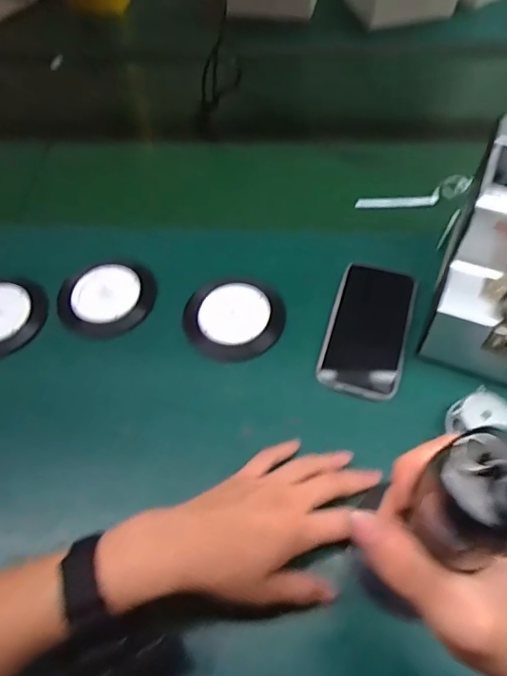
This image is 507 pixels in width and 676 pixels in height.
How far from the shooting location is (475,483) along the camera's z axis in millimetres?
167

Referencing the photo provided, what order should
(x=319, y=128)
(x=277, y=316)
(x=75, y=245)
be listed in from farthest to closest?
1. (x=75, y=245)
2. (x=319, y=128)
3. (x=277, y=316)

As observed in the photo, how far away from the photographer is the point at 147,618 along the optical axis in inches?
12.79

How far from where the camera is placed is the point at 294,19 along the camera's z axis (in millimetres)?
819

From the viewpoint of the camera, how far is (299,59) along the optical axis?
79.5 cm

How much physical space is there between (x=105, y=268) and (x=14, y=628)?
338 mm

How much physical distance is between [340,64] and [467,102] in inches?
10.27

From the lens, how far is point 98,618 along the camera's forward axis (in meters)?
0.314

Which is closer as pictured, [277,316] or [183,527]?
[183,527]

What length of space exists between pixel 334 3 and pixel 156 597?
3.157ft

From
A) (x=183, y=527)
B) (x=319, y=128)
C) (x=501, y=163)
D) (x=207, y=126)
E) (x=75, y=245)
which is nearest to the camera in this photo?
(x=183, y=527)

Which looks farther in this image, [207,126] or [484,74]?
[484,74]

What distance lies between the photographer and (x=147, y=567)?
330 mm

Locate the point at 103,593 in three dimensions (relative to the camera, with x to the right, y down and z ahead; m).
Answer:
(-0.091, 0.156, 0.316)

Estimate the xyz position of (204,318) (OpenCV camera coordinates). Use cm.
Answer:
(-4.9, -1.9, 52.1)

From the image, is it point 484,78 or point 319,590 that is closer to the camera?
point 319,590

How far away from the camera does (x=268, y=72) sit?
0.763 metres

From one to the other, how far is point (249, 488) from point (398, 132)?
0.781 meters

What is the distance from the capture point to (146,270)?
21.90 inches

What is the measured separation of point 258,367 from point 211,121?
16.45 inches

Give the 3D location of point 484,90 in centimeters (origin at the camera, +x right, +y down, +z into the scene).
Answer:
(41.1, -44.0, 92.2)

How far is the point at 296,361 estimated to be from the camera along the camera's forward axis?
0.491m

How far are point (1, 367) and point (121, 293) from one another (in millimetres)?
138
